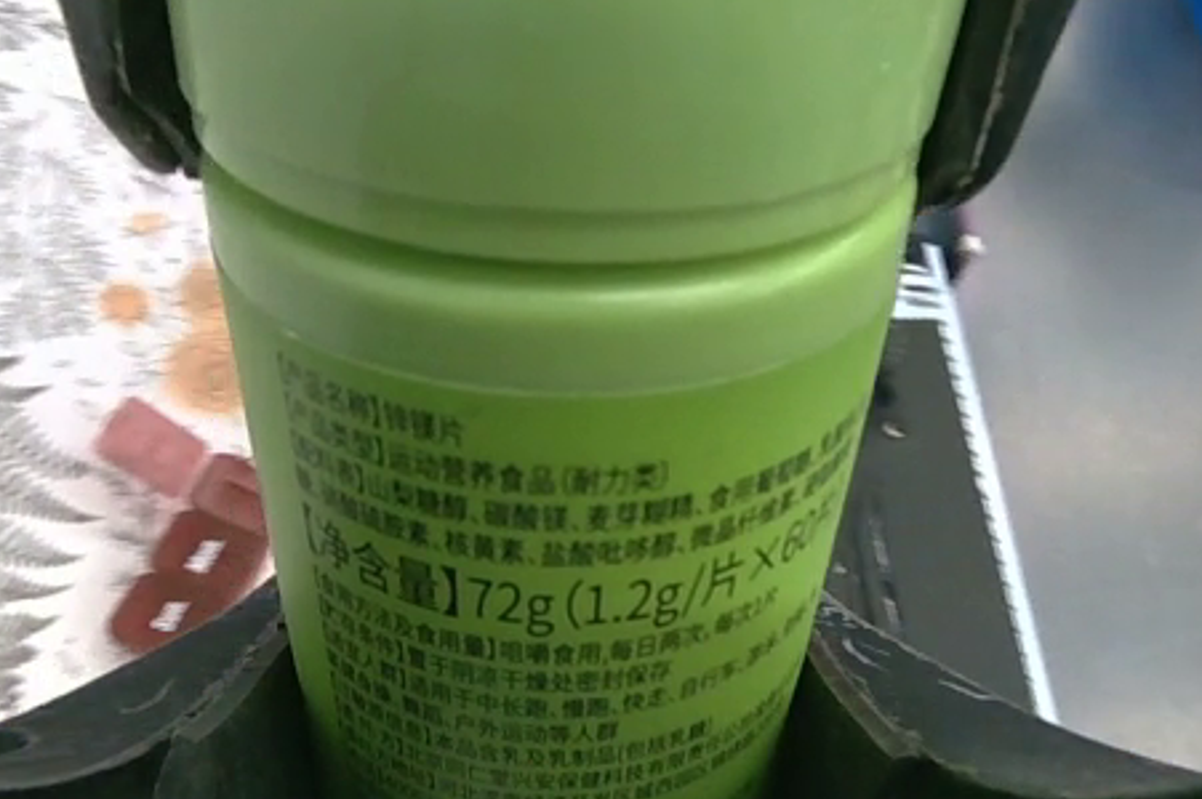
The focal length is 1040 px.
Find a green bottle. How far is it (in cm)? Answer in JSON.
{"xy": [563, 70], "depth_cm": 5.1}
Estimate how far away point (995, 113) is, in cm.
6.7
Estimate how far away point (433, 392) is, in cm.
6.3
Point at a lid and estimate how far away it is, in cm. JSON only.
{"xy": [622, 19], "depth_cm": 4.9}
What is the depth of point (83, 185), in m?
0.497
